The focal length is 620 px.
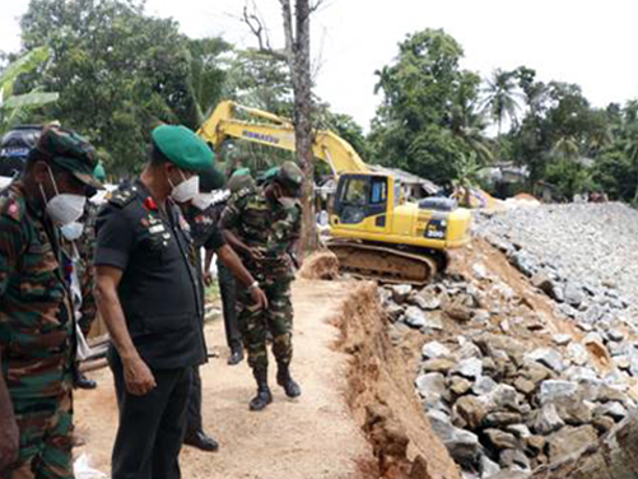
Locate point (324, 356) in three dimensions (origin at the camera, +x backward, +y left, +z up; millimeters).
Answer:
(-6054, -49, -1132)

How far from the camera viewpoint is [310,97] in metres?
11.6

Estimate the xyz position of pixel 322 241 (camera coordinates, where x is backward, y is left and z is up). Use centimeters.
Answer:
(-1334, -8, -4)

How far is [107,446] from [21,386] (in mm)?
2074

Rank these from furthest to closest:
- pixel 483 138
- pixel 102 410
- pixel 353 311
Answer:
pixel 483 138 → pixel 353 311 → pixel 102 410

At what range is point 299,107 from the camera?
11.6 metres

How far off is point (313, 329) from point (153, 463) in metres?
4.16

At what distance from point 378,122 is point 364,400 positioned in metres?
32.2

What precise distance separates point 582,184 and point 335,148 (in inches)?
1278

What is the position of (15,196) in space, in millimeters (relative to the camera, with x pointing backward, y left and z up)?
(-2069, 1024, 144)

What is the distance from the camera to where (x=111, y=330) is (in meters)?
2.46

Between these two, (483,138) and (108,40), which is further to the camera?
(483,138)

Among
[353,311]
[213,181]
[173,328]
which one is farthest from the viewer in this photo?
[353,311]

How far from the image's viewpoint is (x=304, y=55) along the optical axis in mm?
11610

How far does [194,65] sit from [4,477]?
21855mm

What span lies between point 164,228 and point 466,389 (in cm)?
688

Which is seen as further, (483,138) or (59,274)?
(483,138)

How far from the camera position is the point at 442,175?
102ft

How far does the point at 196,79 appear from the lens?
22384 millimetres

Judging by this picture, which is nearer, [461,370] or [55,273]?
[55,273]

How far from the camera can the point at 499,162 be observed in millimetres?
43757

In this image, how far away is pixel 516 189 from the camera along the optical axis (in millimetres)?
41350

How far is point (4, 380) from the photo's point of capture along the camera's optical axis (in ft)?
6.67
